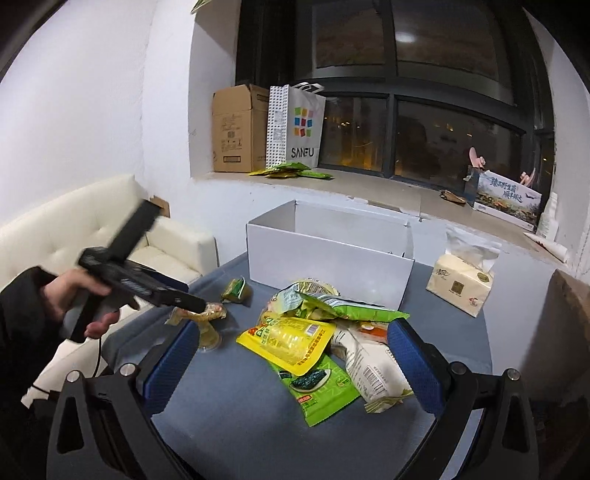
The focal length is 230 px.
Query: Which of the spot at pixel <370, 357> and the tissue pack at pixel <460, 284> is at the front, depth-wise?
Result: The spot at pixel <370, 357>.
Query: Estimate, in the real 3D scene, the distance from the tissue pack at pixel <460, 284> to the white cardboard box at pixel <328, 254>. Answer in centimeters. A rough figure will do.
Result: About 27 centimeters.
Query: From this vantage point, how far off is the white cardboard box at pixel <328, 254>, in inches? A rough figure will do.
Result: About 14 inches.
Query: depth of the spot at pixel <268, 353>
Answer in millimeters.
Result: About 266 millimeters.
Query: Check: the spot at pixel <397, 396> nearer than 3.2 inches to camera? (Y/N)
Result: N.
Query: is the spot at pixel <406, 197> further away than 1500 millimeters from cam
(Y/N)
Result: N.
